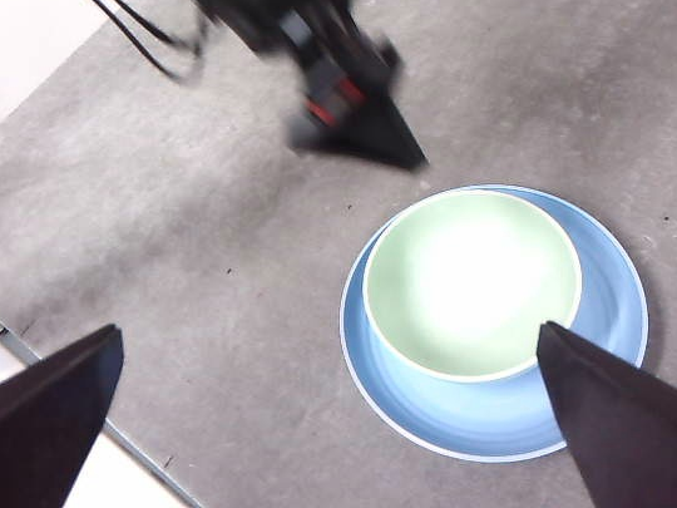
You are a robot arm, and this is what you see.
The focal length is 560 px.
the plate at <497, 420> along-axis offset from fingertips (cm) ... 18.1
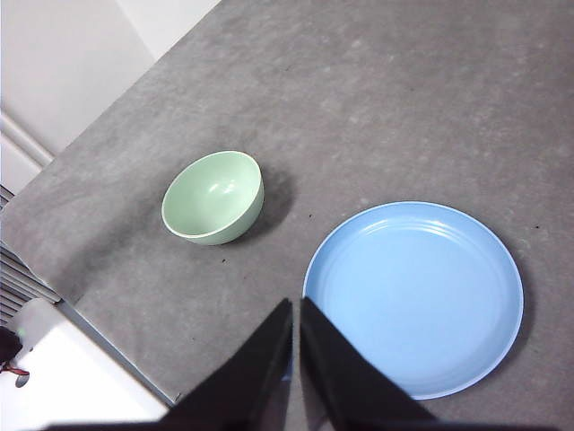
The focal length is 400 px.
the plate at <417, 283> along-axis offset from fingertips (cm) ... 24.7
